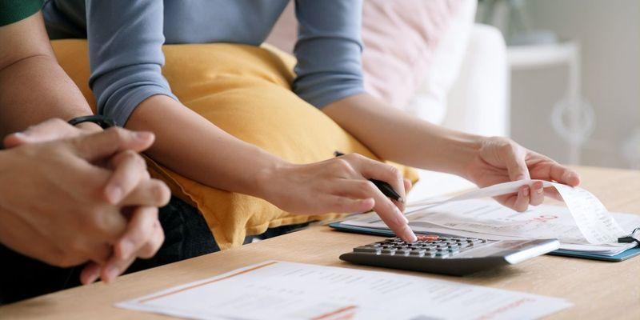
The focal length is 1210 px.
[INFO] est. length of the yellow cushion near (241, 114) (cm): 41.0
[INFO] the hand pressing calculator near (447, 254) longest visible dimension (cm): 18.1
